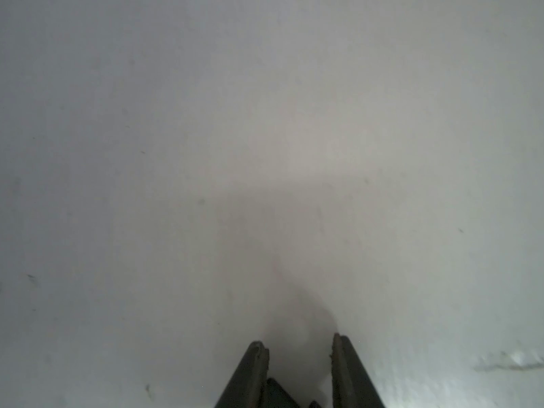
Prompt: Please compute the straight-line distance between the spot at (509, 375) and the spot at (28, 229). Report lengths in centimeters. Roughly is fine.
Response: My estimate is 23 cm.

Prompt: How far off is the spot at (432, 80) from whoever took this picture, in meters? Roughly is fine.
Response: Somewhere near 0.11 m.

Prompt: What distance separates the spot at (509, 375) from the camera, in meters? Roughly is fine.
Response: It's about 0.09 m away.

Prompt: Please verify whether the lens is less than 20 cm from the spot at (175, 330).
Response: Yes.

